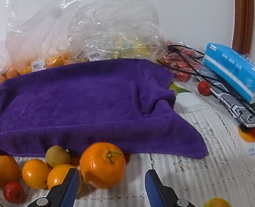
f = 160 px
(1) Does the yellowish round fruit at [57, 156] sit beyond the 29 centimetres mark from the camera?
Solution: No.
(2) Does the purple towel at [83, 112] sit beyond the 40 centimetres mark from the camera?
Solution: No.
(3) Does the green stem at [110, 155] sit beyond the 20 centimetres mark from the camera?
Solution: No.
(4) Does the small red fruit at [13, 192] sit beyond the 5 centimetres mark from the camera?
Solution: Yes.
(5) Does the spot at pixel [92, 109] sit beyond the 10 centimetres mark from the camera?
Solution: Yes.
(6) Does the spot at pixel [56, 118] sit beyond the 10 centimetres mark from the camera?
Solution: Yes.
